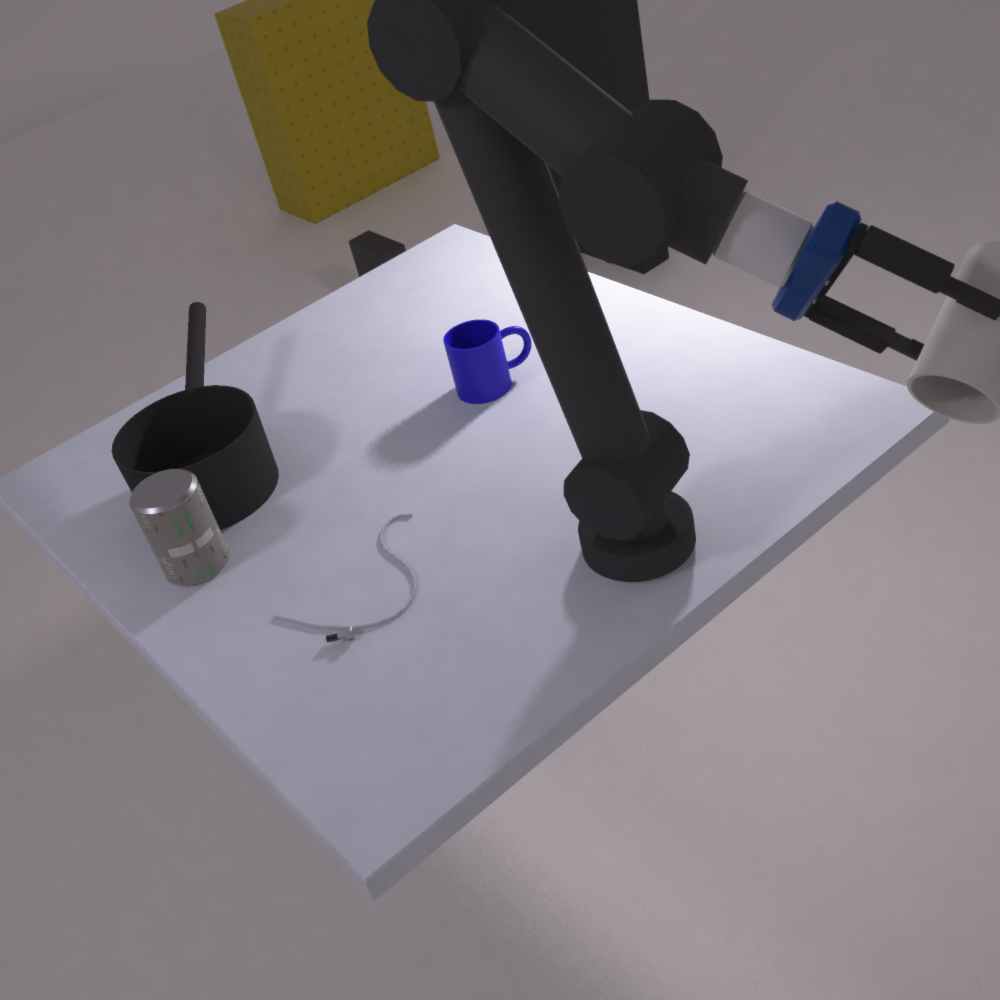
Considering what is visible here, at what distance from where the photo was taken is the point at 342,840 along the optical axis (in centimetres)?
100.2

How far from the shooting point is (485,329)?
1478mm

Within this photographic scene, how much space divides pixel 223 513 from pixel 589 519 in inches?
17.73

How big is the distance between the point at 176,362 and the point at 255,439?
2255 mm

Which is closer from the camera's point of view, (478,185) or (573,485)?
(478,185)

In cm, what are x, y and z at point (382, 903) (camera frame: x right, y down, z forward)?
(-18.9, 64.9, 194.0)

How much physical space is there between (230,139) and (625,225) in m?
4.374

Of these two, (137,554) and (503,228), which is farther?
(137,554)

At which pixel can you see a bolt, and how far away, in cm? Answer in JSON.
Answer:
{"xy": [341, 635], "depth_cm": 118.5}

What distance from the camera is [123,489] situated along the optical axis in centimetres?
148.1

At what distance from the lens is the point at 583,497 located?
1.139 m

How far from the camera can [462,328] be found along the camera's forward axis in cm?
147.8

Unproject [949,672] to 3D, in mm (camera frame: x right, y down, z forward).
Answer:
(773, 297, 2074)

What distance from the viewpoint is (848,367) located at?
1.378 m

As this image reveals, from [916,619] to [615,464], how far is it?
1.281m

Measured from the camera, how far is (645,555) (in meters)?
1.150

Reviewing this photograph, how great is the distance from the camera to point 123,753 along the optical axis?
231.6 centimetres

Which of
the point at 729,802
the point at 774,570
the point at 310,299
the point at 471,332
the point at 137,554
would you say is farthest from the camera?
the point at 310,299
